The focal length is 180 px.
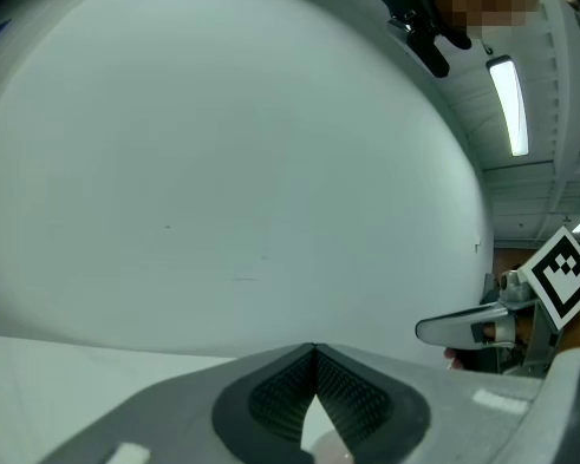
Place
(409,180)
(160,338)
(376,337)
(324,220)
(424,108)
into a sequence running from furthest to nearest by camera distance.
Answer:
(424,108), (409,180), (376,337), (324,220), (160,338)

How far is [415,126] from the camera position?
0.689 meters

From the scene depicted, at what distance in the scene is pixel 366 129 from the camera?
0.528 metres

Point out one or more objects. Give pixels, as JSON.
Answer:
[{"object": "long fluorescent ceiling tube", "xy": [510, 106]}]

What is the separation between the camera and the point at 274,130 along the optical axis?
1.289ft

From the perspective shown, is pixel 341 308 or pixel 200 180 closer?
pixel 200 180

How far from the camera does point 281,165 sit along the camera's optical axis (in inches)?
15.59

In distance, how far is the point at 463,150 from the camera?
1.097m

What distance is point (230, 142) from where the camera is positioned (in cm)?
35.1

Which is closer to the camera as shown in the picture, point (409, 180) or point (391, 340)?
point (391, 340)

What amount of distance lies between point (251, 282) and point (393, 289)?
1.630 feet

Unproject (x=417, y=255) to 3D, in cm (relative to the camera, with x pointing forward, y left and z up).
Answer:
(62.1, -52.3, -8.8)

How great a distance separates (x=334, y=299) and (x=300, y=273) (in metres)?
0.128

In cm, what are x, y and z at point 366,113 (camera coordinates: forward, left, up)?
(53.5, -25.4, 41.9)

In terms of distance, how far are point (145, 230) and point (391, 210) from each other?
66.7cm

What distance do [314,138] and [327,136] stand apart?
0.153ft

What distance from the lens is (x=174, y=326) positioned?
28.1 centimetres

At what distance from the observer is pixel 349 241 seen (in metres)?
0.465
